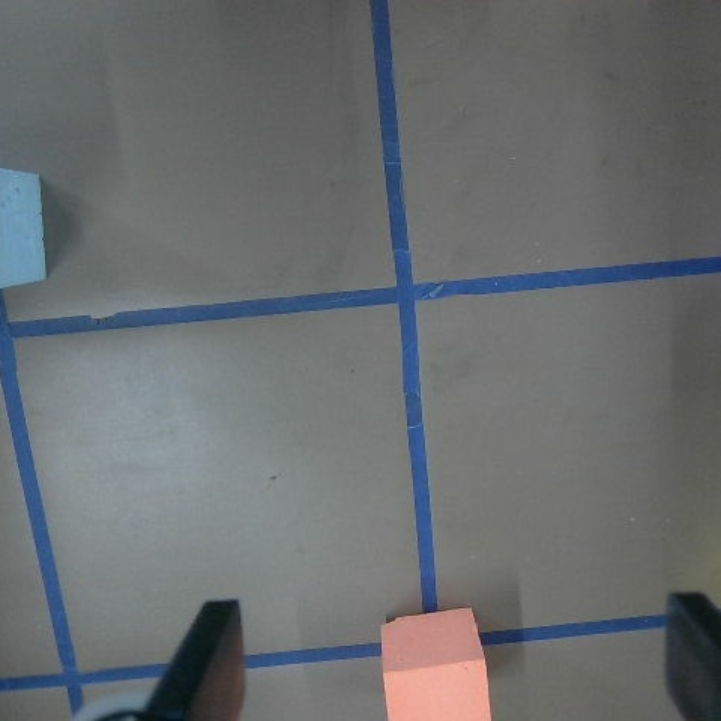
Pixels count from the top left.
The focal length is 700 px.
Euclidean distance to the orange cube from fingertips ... 28.3 centimeters
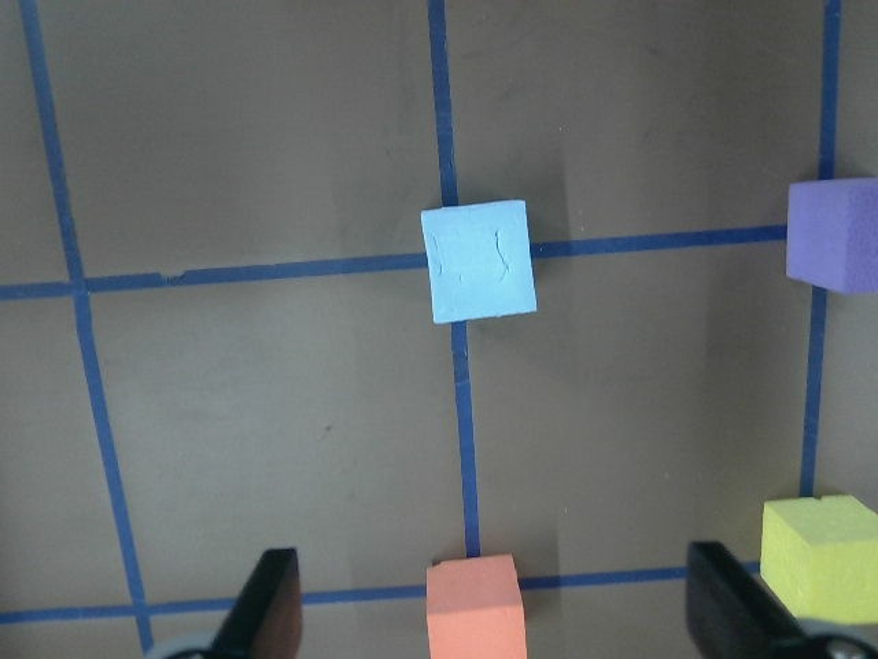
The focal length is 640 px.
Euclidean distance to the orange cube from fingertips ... 27.5 centimeters
